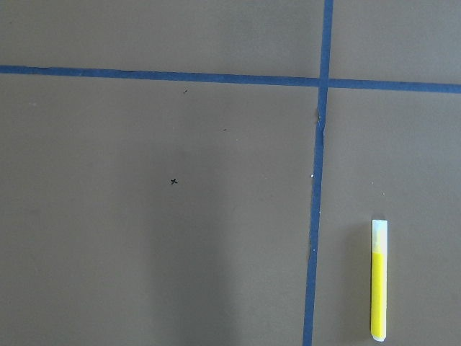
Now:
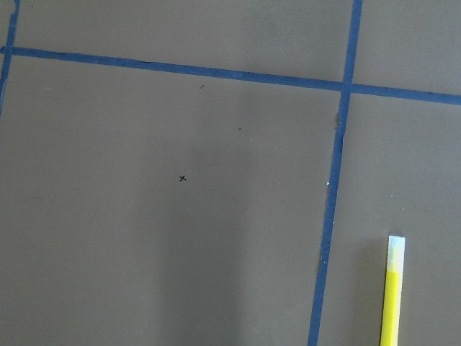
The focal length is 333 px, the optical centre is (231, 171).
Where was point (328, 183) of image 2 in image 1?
[312, 175]
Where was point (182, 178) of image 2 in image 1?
[173, 181]
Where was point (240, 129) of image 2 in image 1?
[225, 130]
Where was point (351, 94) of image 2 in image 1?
[329, 88]
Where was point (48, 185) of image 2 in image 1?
[44, 198]
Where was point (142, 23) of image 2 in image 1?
[122, 33]
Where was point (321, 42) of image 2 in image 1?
[296, 41]
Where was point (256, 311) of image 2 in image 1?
[253, 301]
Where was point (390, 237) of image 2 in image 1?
[373, 221]
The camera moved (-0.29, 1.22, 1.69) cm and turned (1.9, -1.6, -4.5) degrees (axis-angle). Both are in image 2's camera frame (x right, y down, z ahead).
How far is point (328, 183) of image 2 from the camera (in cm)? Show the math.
Same point in image 1: (312, 175)
Lens distortion: small
Corrected for the turn = (312, 175) rotated by (-1.9, 1.6, 4.5) degrees = (321, 193)
Shift in y = 193 - 183 = 10 px
Pixels from centre = 193 - 171 = 22 px
Depth = (focal length * move down - pixels from centre * move ahead) / shift = (333 * 1.22 - 22 * 1.69) / 10 = (406.26 - 37.18) / 10 = 369.08 / 10 = 36.9 cm
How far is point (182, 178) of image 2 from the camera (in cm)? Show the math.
Same point in image 1: (173, 181)
Lens distortion: small
Corrected for the turn = (173, 181) rotated by (-1.9, 1.6, 4.5) degrees = (181, 188)
Shift in y = 188 - 178 = 10 px
Pixels from centre = 188 - 171 = 17 px
Depth = (focal length * move down - pixels from centre * move ahead) / shift = (333 * 1.22 - 17 * 1.69) / 10 = (406.26 - 28.73) / 10 = 377.53 / 10 = 37.8 cm
